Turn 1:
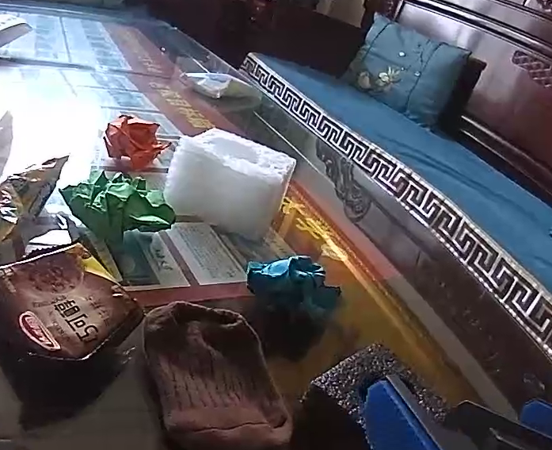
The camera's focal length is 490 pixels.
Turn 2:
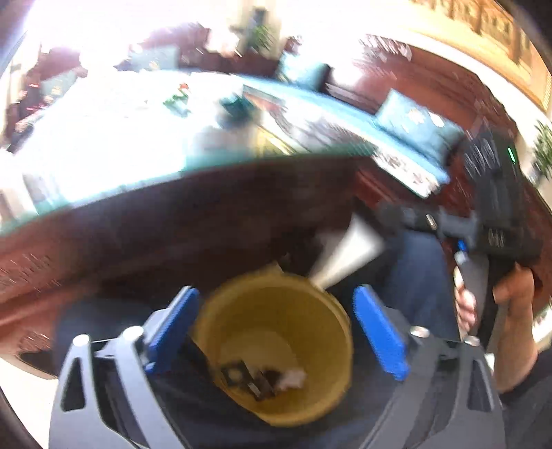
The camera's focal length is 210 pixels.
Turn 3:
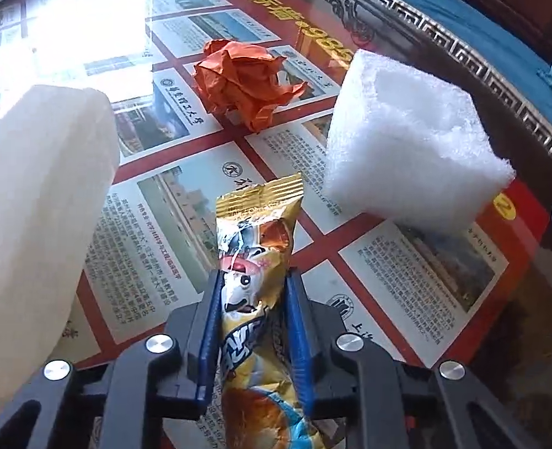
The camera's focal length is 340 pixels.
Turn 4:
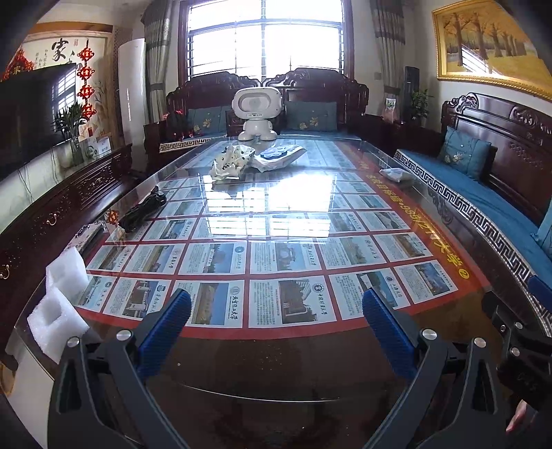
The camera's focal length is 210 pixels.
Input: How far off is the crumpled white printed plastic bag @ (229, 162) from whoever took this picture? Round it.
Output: About 55 cm from the camera.
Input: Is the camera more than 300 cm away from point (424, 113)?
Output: no
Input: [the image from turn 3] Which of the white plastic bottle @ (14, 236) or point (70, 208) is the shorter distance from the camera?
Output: It's the white plastic bottle @ (14, 236).
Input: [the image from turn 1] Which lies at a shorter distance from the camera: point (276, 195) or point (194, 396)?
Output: Point (194, 396) is in front.
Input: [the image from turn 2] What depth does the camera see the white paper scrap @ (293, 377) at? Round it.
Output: 48 cm.
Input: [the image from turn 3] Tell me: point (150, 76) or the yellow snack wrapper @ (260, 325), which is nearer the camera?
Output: The yellow snack wrapper @ (260, 325) is closer to the camera.
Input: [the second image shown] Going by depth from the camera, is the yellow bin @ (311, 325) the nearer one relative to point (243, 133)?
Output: no
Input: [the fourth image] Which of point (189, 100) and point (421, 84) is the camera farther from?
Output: The more distant is point (189, 100).
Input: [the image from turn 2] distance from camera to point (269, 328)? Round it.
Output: I'd estimate 55 cm.
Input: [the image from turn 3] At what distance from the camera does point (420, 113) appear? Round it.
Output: Approximately 15 cm.
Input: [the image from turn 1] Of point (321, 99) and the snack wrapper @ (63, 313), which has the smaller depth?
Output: The snack wrapper @ (63, 313) sits closer.
